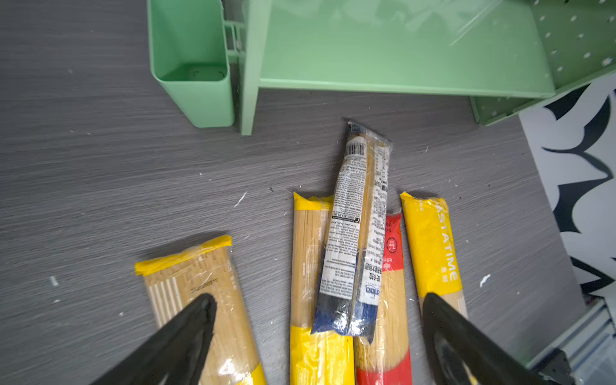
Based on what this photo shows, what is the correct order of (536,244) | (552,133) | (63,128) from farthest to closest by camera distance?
(552,133) → (536,244) → (63,128)

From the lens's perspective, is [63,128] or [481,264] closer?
[63,128]

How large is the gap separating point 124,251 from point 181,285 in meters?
0.08

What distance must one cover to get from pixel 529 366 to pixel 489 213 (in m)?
0.26

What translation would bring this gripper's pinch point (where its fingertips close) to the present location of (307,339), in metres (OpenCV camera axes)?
(-0.010, 0.118, 0.156)

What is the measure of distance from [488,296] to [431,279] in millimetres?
160

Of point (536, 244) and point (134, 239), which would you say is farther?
point (536, 244)

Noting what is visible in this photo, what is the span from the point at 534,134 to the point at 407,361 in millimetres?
624

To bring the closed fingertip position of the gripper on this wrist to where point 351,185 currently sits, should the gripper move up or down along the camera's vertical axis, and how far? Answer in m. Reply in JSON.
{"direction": "up", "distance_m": 0.049}

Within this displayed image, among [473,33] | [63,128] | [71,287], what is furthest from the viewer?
[473,33]

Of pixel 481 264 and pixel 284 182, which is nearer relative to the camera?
pixel 284 182

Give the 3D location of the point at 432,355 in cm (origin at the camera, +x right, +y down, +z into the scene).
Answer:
(4.6, 6.3, 8.5)

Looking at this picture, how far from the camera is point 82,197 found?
22.9 cm

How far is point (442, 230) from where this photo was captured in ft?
1.15

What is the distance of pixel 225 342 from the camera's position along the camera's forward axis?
0.23 m

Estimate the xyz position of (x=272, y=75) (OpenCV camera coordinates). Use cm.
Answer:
(-3.8, -9.0, 19.1)

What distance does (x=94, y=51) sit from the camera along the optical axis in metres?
0.26

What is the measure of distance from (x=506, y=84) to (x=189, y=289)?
485 mm

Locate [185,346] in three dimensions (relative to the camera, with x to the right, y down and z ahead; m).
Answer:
(-0.049, 0.057, 0.081)

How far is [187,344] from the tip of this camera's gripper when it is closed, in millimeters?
50

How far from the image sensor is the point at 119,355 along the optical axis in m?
0.22

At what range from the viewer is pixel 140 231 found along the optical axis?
0.24 metres

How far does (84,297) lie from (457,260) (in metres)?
0.52

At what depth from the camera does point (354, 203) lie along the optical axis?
28.6 cm

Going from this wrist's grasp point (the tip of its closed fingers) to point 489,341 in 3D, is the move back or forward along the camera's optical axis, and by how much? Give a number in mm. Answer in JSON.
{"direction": "back", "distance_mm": 31}

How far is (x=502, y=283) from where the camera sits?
0.41 meters

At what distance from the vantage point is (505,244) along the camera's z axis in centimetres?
43.3
